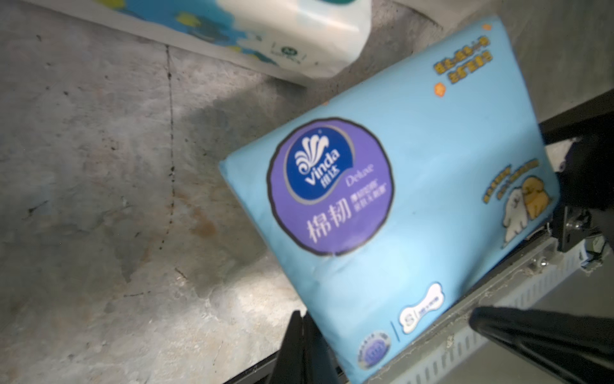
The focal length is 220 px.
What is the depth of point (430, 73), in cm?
8.9
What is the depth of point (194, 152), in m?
0.11
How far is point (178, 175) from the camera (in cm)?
11.1
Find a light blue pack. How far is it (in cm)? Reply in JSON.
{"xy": [391, 192], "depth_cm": 8.2}
